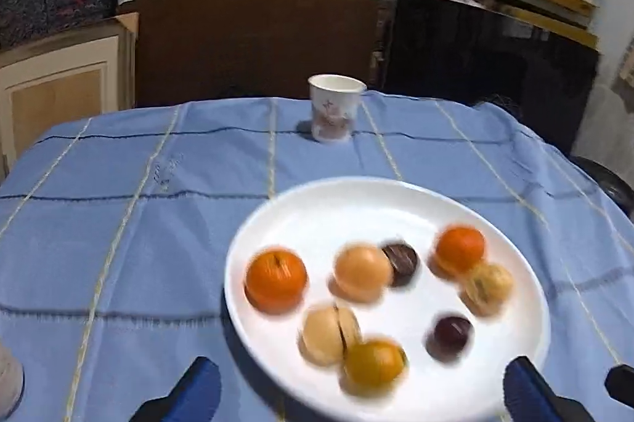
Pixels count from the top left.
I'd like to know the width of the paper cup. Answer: That'd be about 6.0 centimeters.
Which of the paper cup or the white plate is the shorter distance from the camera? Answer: The white plate is nearer.
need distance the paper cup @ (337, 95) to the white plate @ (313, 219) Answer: Straight line: 20.1 centimeters.
